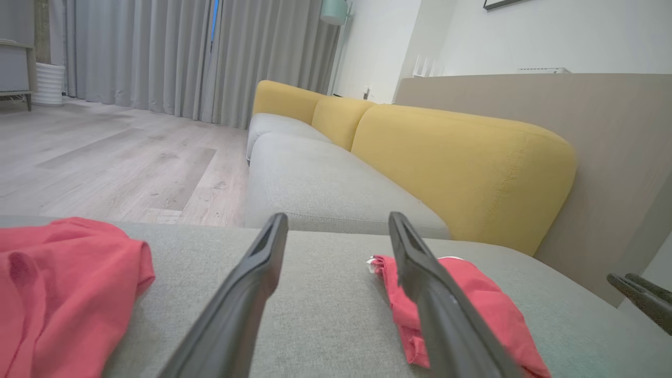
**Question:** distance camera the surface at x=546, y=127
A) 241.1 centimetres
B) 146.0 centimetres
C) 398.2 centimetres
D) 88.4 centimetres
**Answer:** D

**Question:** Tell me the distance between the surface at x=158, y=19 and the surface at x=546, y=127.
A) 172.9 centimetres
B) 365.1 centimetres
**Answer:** B

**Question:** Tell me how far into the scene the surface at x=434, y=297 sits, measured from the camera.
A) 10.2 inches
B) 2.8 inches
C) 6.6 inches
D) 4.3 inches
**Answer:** B

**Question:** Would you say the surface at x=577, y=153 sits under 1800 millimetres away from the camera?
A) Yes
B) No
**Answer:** A

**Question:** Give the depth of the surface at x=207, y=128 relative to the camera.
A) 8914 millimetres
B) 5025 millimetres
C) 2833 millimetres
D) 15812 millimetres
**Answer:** C

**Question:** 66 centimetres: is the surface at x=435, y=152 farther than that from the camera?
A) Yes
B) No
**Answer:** A

